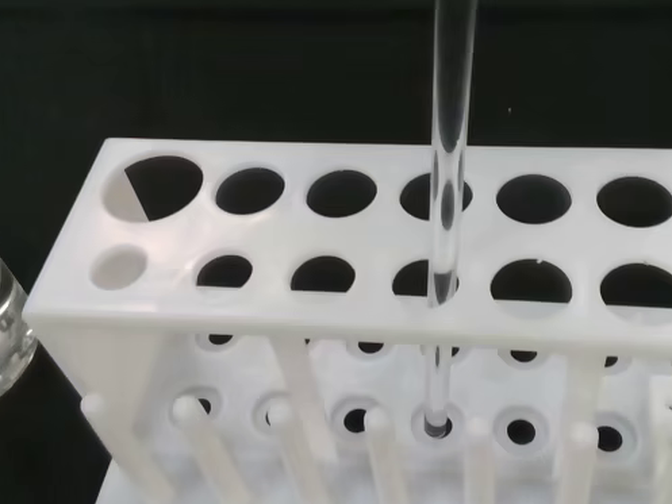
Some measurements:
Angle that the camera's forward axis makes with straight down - 40°
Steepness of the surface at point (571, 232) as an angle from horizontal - 2°
